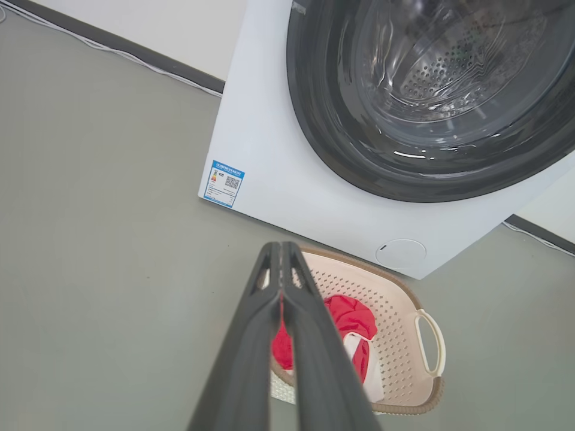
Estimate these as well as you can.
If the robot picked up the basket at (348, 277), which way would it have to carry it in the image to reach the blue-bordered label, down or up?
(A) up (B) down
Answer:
(A)
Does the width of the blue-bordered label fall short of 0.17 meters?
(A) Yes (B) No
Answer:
(A)
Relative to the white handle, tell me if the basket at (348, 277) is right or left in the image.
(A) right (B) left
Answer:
(B)
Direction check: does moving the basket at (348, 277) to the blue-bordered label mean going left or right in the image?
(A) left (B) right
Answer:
(A)
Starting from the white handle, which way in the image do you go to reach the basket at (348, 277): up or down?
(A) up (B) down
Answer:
(A)
